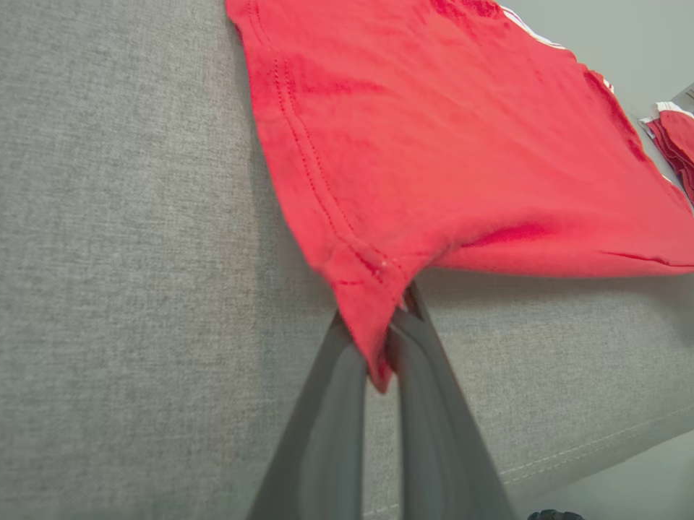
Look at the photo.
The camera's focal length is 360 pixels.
**Question:** For the log: distance between the surface at (632, 500) and the surface at (536, 78) (mm)? Roughly is fine.
**Answer:** about 771 mm

**Question:** Which is more close to camera, the surface at (573, 425) or the surface at (90, 79)?
**Answer:** the surface at (90, 79)

**Question:** Depth estimate for the surface at (536, 78), please. Measure in mm. Roughly is fine.
**Answer:** about 307 mm

**Question:** The surface at (108, 227) closer than 80 mm to the lens? (Y/N)
**Answer:** N

**Question:** What's the depth to the surface at (147, 207) (mm)? Roughly is fine.
**Answer:** about 127 mm

**Question:** Need depth of the surface at (632, 500) from the camera. Measure in mm. Roughly is fine.
**Answer:** about 607 mm

**Question:** Range to the surface at (604, 185) (mm)? Roughly is fine.
**Answer:** about 266 mm

**Question:** how far is the surface at (147, 207) from the surface at (108, 227) in real life
Measure in mm. Roughly is fine.
**Answer:** about 14 mm

